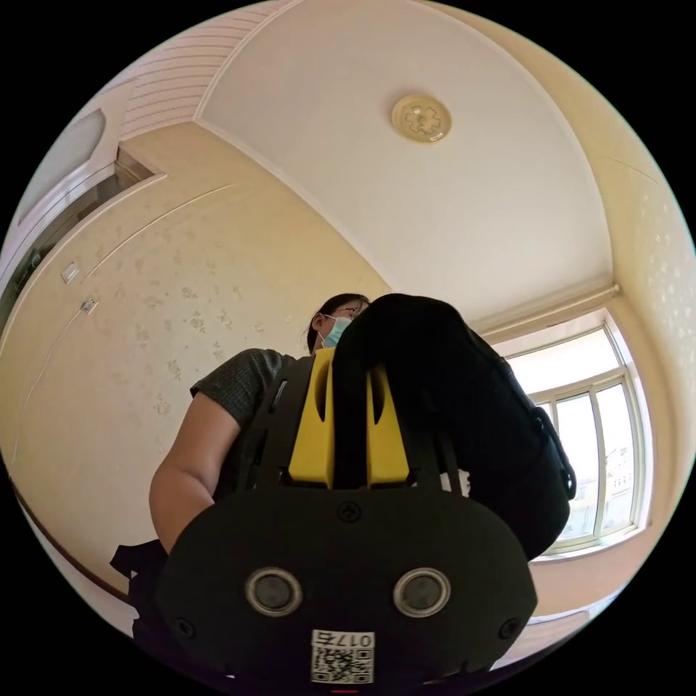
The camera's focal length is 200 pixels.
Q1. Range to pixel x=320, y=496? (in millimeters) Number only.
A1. 48

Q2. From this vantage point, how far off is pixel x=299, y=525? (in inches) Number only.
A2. 1.6

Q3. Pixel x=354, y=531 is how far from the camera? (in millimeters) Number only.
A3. 40

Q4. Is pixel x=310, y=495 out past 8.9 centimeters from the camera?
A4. No

